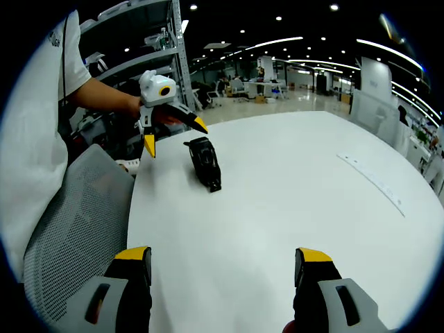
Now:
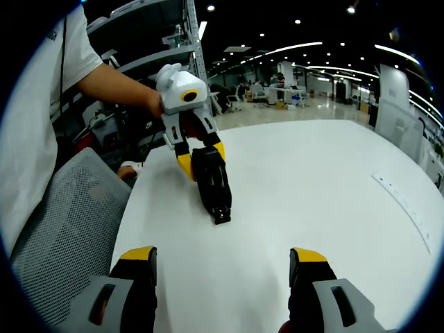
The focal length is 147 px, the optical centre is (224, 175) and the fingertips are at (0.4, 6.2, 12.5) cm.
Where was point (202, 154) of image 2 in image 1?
[196, 143]
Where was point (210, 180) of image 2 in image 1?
[205, 160]
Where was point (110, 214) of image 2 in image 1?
[120, 203]
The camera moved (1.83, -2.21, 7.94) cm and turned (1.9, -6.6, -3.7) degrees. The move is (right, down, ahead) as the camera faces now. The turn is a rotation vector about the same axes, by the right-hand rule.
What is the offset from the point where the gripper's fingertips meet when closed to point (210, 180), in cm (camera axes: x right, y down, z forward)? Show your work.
In image 1: (205, 160)
Lens distortion: too large to triangulate
Estimated depth: about 21.1 cm
Right of the camera = (x - centre x) * depth / focal length = (210 - 224) * 21.1 / 147 = -2.0 cm
Down from the camera = (y - centre y) * depth / focal length = (180 - 175) * 21.1 / 147 = 0.7 cm
From the fingertips = (right, down, depth) - fingertips = (-2.0, 0.7, 21.1) - (0.4, 6.2, 12.5) = (-2.4, -5.5, 8.6) cm
Would the fingertips close on that exact spot? no
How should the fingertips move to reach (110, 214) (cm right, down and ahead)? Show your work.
In image 1: (120, 203)
Lens distortion: too large to triangulate
Estimated depth: about 23.2 cm
Right of the camera: about -23.7 cm
Down from the camera: about 8.2 cm
From the fingertips = (right, down, depth) - fingertips = (-23.7, 8.2, 23.2) - (0.4, 6.2, 12.5) = (-24.1, 2.0, 10.7) cm
Would the fingertips close on that exact spot? no
